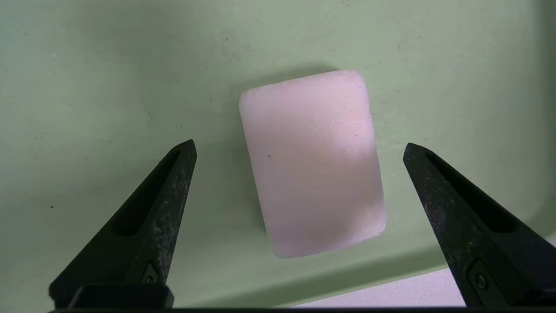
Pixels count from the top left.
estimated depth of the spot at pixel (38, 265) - 16cm
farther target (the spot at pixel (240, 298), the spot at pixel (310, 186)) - The spot at pixel (240, 298)
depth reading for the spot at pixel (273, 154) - 13cm
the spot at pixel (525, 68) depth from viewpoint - 15cm
